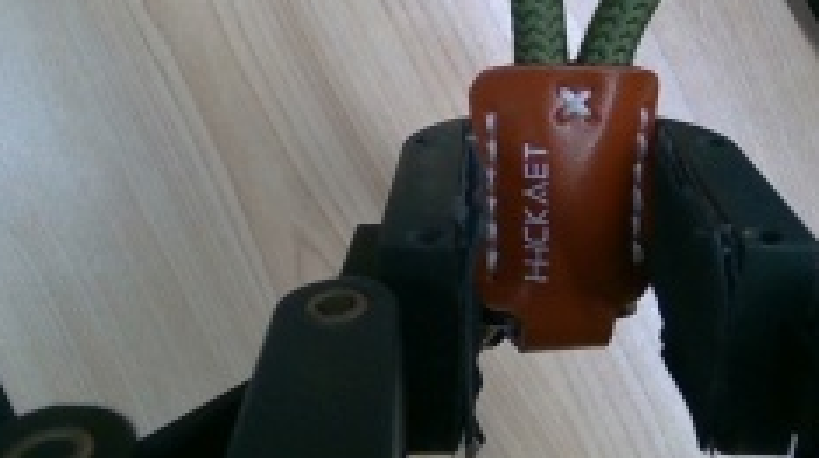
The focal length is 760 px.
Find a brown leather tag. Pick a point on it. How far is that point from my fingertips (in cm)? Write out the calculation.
Where the fingertips would meet: at (559, 183), depth: about 11.2 cm
Brown leather tag: at (554, 197), depth: about 9.3 cm
Ahead = object depth - fingertip depth = 9.3 - 11.2 = -1.9 cm
Right of the fingertips: about -0.2 cm
Down from the fingertips: about 0.1 cm
Total distance = sqrt(ahead^2 + right^2 + down^2) = sqrt((-1.9)^2 + (-0.2)^2 + 0.1^2) = 1.9 cm
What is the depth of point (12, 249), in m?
0.233
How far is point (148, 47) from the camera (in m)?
0.239
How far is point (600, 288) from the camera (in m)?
0.095
